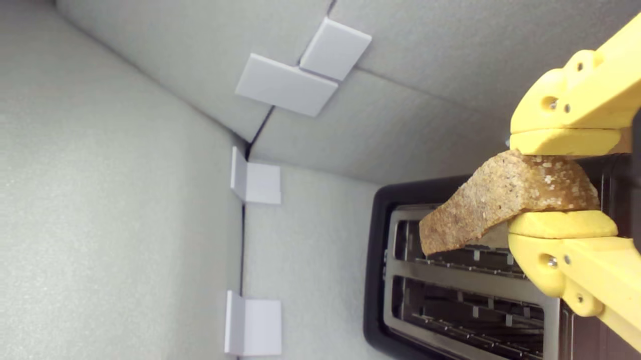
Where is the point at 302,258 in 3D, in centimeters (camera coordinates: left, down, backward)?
(1.2, 11.2, -59.9)

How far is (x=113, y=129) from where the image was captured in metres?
0.43

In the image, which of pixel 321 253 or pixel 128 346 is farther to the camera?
pixel 321 253

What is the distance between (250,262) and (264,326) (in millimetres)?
94

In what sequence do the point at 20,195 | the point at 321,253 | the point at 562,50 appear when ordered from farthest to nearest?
the point at 321,253
the point at 562,50
the point at 20,195

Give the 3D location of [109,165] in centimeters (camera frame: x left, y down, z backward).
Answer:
(21.9, -2.7, -40.8)

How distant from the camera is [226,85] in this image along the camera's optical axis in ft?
1.64

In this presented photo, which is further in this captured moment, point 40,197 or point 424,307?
point 424,307

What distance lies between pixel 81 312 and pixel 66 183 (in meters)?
0.13

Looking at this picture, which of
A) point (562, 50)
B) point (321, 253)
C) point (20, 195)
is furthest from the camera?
point (321, 253)

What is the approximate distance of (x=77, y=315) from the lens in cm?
33.5

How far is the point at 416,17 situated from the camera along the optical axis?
409 millimetres

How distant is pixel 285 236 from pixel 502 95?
378 millimetres

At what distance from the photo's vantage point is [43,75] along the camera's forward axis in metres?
0.38

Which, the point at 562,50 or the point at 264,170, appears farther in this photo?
the point at 264,170

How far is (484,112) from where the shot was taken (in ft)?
1.77

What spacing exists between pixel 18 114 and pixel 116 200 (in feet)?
0.39

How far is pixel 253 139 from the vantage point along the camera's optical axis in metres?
0.61

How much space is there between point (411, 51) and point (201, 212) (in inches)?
13.23

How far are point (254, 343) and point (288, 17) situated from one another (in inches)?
16.50

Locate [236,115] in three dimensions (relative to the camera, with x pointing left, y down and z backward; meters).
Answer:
(0.110, -0.112, -0.554)

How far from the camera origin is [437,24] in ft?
1.36

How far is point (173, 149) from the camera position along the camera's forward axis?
48.4 cm
